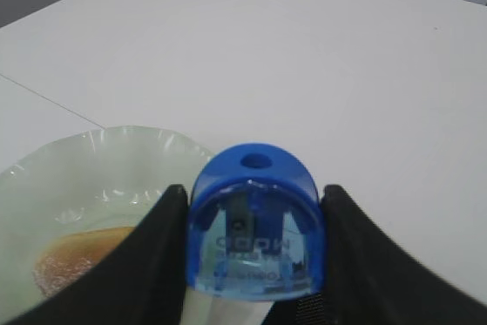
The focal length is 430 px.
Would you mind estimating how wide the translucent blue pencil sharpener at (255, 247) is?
3.3 cm

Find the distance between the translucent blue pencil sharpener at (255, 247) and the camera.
10.6 cm

